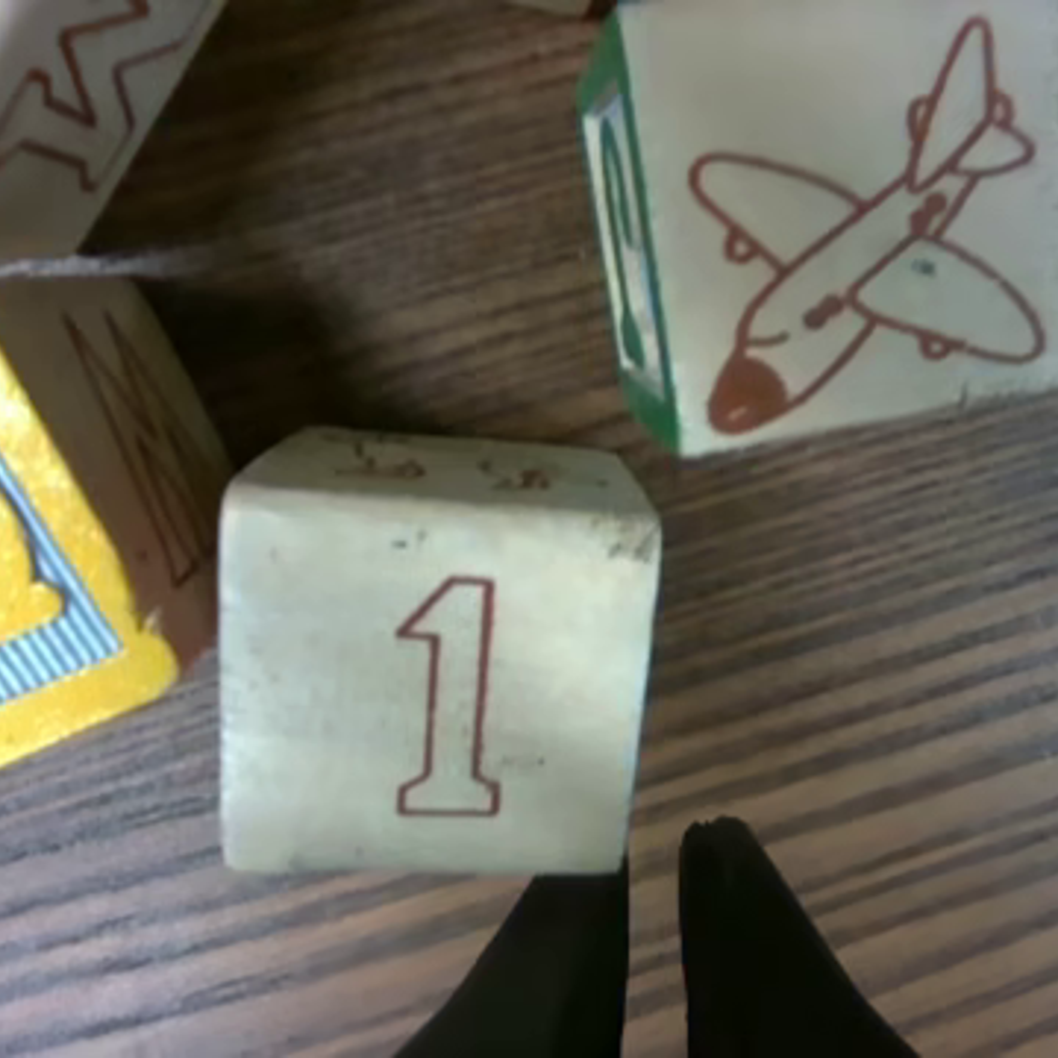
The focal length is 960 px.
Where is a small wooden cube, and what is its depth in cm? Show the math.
Position in the image: (439, 562)
Edges: (221, 650), (648, 650)
Span in pixels = 648 − 221 = 427 px
Actual span ≈ 2.9 cm
Distance = focal length × actual span ÷ span in pixels = 960 × 2.9 ÷ 427 = 6.5 cm
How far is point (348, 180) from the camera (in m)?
0.086
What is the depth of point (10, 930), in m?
0.100
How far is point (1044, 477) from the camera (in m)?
0.106
